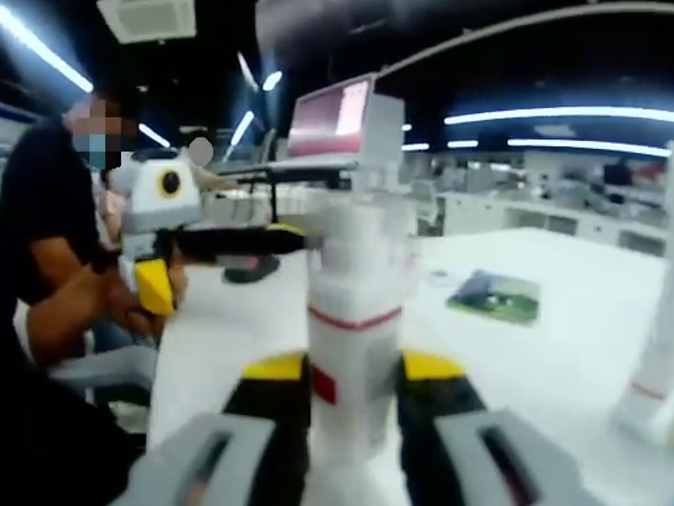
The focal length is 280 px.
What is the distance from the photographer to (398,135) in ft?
15.25

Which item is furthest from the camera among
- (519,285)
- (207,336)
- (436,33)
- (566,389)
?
(436,33)

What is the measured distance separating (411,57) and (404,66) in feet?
1.38

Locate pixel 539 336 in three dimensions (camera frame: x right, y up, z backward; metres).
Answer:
(0.206, -0.093, -0.220)

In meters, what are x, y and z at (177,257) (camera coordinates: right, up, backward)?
(-0.165, -0.008, -0.250)

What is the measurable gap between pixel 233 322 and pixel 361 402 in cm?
21.1

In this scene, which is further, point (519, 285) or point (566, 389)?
point (519, 285)

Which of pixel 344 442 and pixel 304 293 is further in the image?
pixel 304 293

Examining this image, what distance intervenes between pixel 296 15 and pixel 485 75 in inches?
155.34

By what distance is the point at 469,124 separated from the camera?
14.981 ft

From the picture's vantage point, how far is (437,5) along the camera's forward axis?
1.77m

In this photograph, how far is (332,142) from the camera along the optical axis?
0.70 m

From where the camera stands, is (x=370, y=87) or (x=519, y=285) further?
(x=370, y=87)

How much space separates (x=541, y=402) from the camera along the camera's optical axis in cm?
13.8

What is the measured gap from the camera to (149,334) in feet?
0.75

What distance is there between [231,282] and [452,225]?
2.87 meters

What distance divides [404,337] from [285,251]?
0.461 feet

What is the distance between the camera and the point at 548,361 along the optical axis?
7.07 inches

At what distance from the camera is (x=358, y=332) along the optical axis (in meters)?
0.09

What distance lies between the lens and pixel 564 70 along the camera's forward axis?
81.43 inches

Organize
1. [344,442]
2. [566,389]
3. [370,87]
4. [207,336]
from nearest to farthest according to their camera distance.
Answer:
1. [344,442]
2. [566,389]
3. [207,336]
4. [370,87]

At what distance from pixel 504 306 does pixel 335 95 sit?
699 millimetres

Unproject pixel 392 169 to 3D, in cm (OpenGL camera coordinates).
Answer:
(84.4, 126.7, -398.8)
